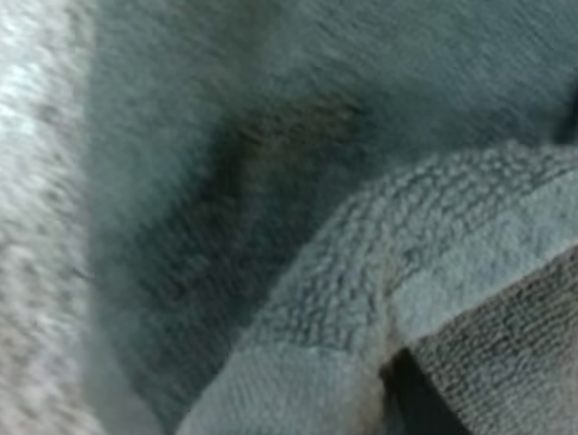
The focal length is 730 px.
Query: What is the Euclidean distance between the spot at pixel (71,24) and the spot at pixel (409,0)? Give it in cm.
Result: approx. 5.4 centimeters
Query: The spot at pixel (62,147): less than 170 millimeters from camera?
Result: yes
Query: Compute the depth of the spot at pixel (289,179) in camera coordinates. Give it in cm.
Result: approx. 11.1 centimeters
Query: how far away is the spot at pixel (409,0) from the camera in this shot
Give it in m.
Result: approx. 0.116 meters
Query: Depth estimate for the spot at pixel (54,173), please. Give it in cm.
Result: approx. 12.3 centimeters
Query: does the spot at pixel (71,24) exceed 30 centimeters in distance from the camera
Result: no
